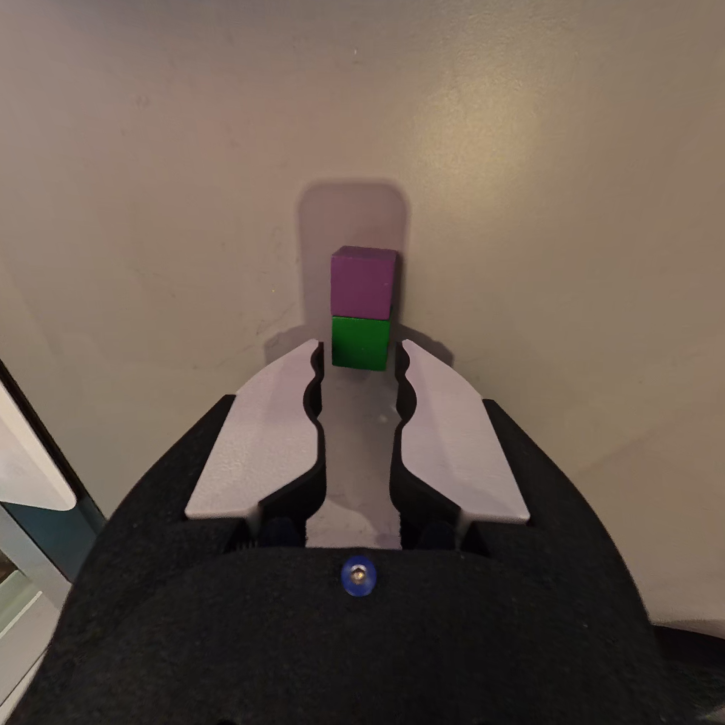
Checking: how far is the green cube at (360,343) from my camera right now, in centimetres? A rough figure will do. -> Approximately 14 centimetres.
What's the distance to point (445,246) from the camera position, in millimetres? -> Approximately 135 millimetres.
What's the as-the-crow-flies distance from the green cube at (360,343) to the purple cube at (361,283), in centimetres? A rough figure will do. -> Approximately 3 centimetres.
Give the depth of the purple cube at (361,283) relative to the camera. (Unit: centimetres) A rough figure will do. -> Approximately 12 centimetres.
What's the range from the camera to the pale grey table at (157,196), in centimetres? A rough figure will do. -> Approximately 14 centimetres.
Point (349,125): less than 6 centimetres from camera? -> No.
